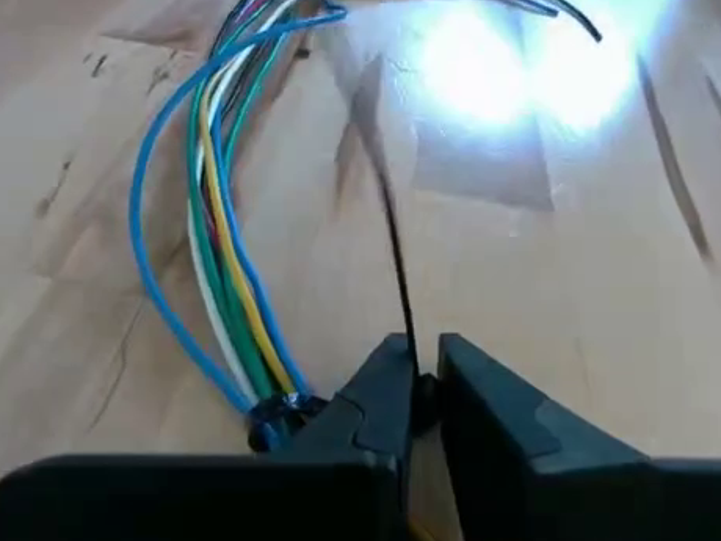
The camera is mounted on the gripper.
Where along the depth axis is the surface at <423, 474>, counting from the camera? 0.086 m
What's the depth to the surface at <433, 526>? 0.084 m
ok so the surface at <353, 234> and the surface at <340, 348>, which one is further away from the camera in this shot the surface at <353, 234>
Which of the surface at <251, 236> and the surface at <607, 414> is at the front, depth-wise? the surface at <607, 414>
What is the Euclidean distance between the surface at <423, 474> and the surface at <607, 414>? 0.053 m
